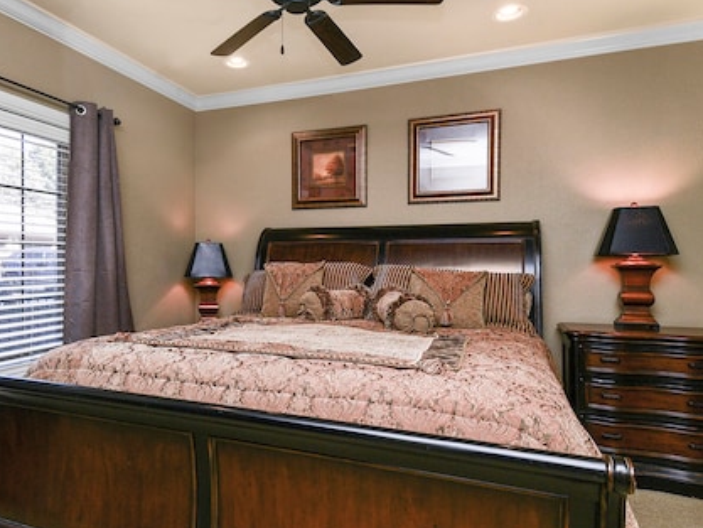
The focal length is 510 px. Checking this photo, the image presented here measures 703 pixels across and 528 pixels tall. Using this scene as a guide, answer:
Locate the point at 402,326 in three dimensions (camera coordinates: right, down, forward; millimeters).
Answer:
(266, 349, 2845)

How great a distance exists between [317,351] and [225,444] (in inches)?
21.4

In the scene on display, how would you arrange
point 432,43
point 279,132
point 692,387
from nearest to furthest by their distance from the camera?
point 692,387 < point 432,43 < point 279,132

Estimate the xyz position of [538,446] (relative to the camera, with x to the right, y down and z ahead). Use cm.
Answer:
(47, 46, 133)

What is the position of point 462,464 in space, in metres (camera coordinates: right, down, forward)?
(0.26, 0.48, 1.22)

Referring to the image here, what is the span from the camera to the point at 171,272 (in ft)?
14.0

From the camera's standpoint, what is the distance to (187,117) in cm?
454

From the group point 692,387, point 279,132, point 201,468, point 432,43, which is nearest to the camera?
point 201,468

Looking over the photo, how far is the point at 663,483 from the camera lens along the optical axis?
2983mm

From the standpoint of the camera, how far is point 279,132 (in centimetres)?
442

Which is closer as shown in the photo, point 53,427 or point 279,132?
point 53,427

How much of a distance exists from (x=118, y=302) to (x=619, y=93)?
12.2 feet

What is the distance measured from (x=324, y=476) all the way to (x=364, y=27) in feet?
9.62

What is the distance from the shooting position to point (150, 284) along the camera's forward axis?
400cm

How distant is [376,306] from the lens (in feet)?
10.4

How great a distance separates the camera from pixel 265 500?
1.43 meters

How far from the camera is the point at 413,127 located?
4.07m

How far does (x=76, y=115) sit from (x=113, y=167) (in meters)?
0.41

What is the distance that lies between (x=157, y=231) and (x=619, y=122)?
347cm

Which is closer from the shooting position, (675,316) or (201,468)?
(201,468)

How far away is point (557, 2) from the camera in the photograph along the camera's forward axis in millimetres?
3226

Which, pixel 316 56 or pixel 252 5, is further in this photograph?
pixel 316 56

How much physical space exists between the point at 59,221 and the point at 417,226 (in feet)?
8.32
